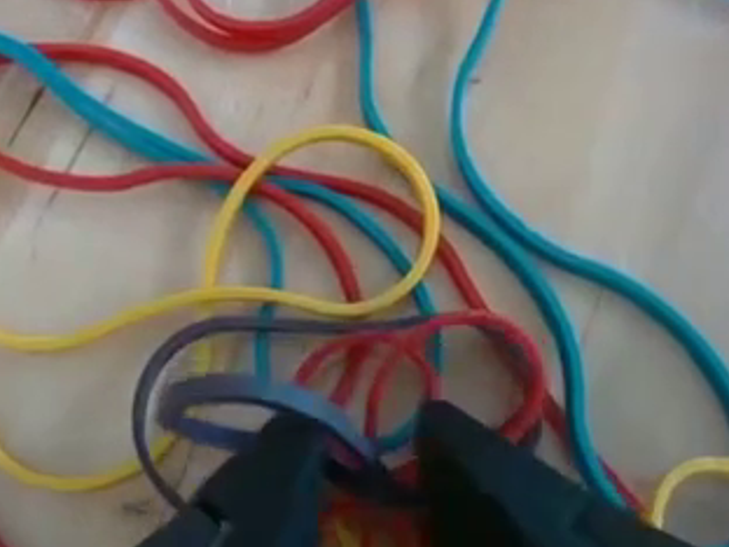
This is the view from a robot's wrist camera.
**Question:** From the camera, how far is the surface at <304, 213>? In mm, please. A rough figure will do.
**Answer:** 126 millimeters from the camera.

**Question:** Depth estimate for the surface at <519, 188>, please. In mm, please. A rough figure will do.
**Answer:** Roughly 132 millimeters.

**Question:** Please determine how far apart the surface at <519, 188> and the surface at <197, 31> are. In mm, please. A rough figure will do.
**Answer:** Roughly 64 millimeters in a straight line.

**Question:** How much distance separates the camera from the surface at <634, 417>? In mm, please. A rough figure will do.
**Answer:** The depth is 119 millimeters.

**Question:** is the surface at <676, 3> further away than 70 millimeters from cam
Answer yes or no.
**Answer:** yes

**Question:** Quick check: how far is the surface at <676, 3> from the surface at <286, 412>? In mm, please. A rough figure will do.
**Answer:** Approximately 108 millimeters.

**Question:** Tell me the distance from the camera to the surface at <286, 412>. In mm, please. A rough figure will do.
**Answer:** 100 millimeters or so.

